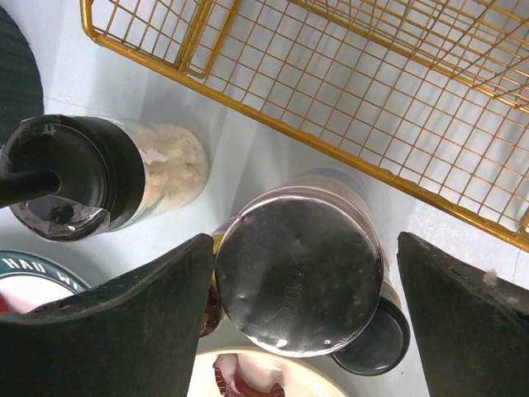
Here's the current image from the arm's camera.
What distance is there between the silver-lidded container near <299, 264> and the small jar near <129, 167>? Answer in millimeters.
approx. 108 mm
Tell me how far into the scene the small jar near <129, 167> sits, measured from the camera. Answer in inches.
approx. 6.8 in
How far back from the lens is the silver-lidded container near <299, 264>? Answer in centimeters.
approx. 11.5 cm
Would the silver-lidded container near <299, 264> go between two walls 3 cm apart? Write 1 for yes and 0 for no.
0
